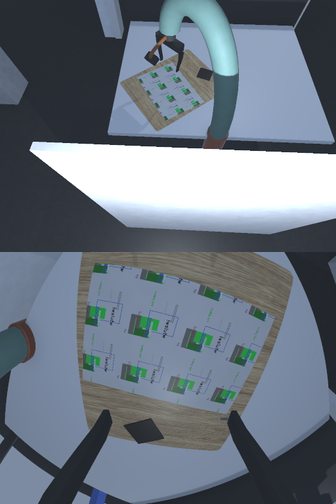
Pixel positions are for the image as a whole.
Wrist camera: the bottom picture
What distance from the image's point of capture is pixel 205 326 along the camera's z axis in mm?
232

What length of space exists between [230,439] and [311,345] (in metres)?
0.283

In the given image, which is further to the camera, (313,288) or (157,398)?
(313,288)

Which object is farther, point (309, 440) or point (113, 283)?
point (309, 440)

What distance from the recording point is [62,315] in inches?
8.84

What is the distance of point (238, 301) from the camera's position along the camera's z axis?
209 mm

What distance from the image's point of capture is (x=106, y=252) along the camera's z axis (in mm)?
176

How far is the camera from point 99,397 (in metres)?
0.307

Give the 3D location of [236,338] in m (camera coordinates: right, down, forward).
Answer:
(0.110, -0.062, 0.239)

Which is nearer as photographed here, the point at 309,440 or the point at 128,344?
the point at 128,344

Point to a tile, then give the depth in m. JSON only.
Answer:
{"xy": [144, 431], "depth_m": 0.347}

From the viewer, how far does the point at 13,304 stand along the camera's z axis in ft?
1.239

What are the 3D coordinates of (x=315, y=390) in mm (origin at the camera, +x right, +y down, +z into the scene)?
(365, 33, 285)

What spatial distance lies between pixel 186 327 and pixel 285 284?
0.187 metres

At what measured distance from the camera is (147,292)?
8.24 inches

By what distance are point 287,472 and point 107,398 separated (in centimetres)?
56.7

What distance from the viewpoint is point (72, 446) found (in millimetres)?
414

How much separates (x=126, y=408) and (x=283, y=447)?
492 millimetres
